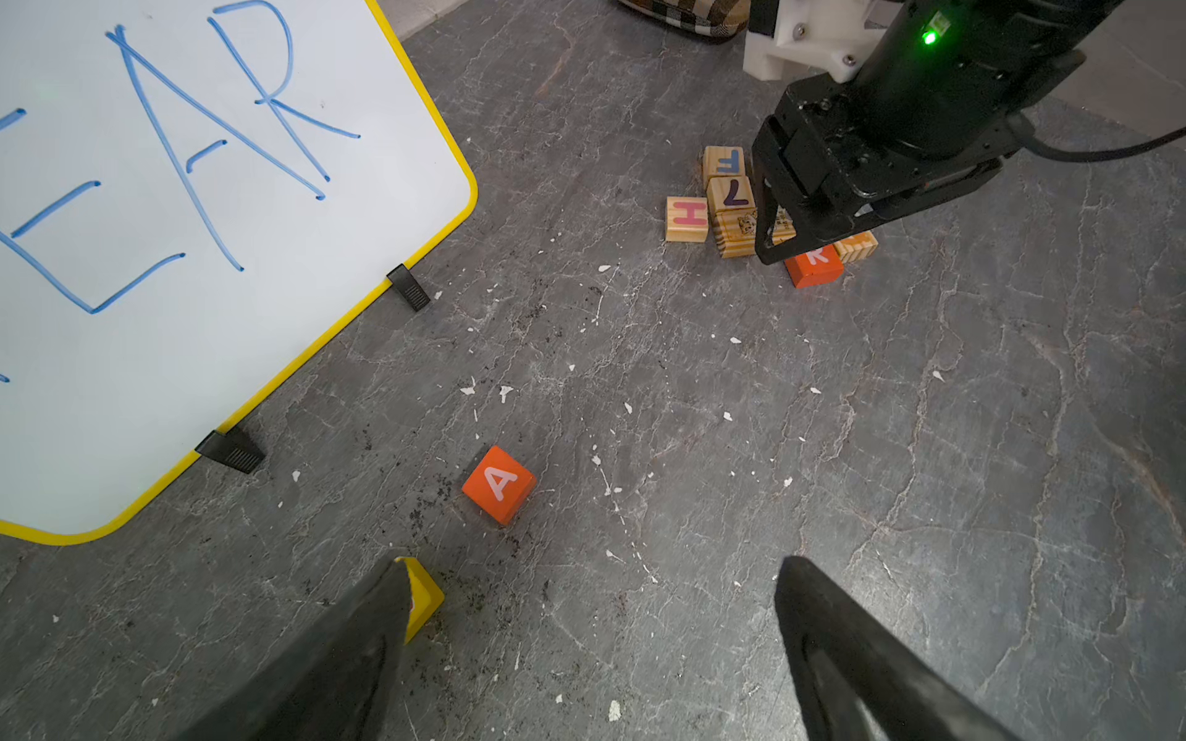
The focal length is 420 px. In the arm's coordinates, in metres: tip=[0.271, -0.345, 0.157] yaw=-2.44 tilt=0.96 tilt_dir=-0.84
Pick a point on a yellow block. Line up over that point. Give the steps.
Yellow block: pixel (426, 593)
Spot straight below the gripper: (605, 588)
Offset right in the picture: about -0.090 m
Offset up in the picture: about -0.001 m
Picture right, in the arm's axes = (cos(yaw), sin(yaw)) = (cos(-2.44), sin(-2.44)) = (-0.764, -0.645)
Picture up, in the arm's axes = (-sin(yaw), cos(yaw)) = (0.645, -0.764)
Move = offset right * picture right + offset up * picture up = -0.090 * (-0.764, -0.645) + (-0.001) * (0.645, -0.764) = (0.068, 0.059) m
Target = tip + move = (0.271, -0.345) + (0.068, 0.059) = (0.339, -0.286) m
Distance to move = sqrt(0.068^2 + 0.059^2) = 0.090 m
Lined up to begin with (within 0.02 m)? 0.090 >= 0.02, so no
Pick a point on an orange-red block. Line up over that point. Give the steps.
Orange-red block: pixel (813, 268)
Spot straight below the gripper: (605, 588)
Offset right in the picture: about 0.145 m
Offset up in the picture: about 0.180 m
Picture right, in the arm's axes = (cos(yaw), sin(yaw)) = (cos(-2.44), sin(-2.44)) = (-0.764, -0.645)
Picture up, in the arm's axes = (-sin(yaw), cos(yaw)) = (0.645, -0.764)
Move = offset right * picture right + offset up * picture up = 0.145 * (-0.764, -0.645) + 0.180 * (0.645, -0.764) = (0.005, -0.231) m
Target = tip + move = (0.271, -0.345) + (0.005, -0.231) = (0.276, -0.576) m
Distance to move = sqrt(0.005^2 + (-0.231)^2) = 0.231 m
Lined up to begin with (within 0.02 m)? 0.231 >= 0.02, so no
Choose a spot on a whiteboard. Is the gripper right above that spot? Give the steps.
Whiteboard: pixel (335, 186)
Spot straight below the gripper: (605, 588)
Offset right in the picture: about -0.154 m
Offset up in the picture: about 0.198 m
Picture right, in the arm's axes = (cos(yaw), sin(yaw)) = (cos(-2.44), sin(-2.44)) = (-0.764, -0.645)
Picture up, in the arm's axes = (-sin(yaw), cos(yaw)) = (0.645, -0.764)
Move = offset right * picture right + offset up * picture up = -0.154 * (-0.764, -0.645) + 0.198 * (0.645, -0.764) = (0.245, -0.052) m
Target = tip + move = (0.271, -0.345) + (0.245, -0.052) = (0.516, -0.397) m
Distance to move = sqrt(0.245^2 + (-0.052)^2) = 0.250 m
Lined up (within 0.02 m)? 0.250 >= 0.02, so no
